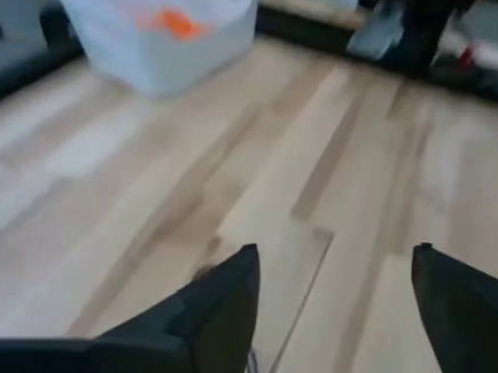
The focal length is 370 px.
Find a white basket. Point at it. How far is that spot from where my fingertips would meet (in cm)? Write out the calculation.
Where the fingertips would meet: pixel (338, 261), depth: about 11.0 cm
White basket: pixel (158, 62), depth: about 37.2 cm
Forward = object depth - fingertip depth = 37.2 - 11.0 = 26.2 cm
Right of the fingertips: about -15.6 cm
Down from the fingertips: about -15.4 cm
Total distance = sqrt(forward^2 + right^2 + down^2) = sqrt(26.2^2 + (-15.6)^2 + (-15.4)^2) = 34.2 cm
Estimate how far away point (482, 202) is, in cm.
35.0
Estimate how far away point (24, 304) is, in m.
0.241
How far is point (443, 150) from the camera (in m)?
0.397
